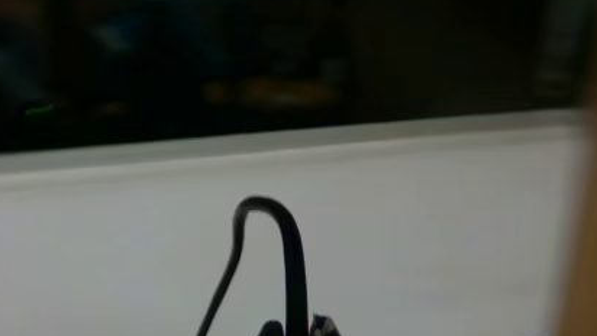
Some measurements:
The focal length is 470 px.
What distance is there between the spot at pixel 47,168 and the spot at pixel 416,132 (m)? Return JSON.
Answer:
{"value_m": 0.425}
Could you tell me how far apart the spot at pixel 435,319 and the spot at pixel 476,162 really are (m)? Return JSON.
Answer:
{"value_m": 0.236}
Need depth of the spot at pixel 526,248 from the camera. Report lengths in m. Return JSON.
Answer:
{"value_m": 0.673}
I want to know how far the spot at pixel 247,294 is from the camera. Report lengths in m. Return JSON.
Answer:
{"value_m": 0.580}
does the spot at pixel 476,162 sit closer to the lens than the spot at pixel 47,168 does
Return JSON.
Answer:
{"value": false}
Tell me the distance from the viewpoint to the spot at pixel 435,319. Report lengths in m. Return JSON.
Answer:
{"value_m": 0.672}
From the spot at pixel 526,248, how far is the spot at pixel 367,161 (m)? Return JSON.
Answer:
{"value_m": 0.294}
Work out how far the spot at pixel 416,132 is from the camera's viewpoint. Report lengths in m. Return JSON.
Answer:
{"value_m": 0.591}
